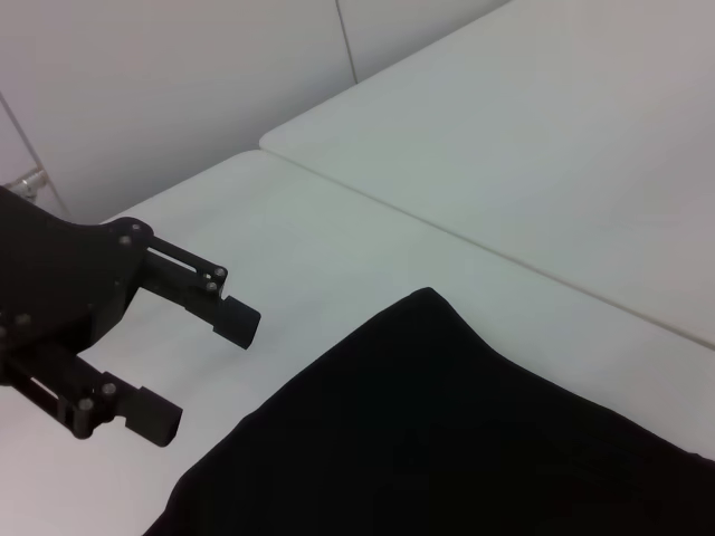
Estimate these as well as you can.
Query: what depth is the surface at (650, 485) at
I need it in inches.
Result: 12.3 inches from the camera.
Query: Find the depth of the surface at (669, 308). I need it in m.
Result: The surface at (669, 308) sits about 0.412 metres away.
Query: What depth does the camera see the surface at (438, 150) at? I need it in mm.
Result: Approximately 654 millimetres.
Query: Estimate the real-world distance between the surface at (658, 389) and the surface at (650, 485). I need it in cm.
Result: Approximately 7.0 centimetres.
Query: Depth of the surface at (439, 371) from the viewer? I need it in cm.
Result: Its depth is about 39.7 centimetres.
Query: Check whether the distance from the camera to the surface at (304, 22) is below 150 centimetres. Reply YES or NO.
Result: YES
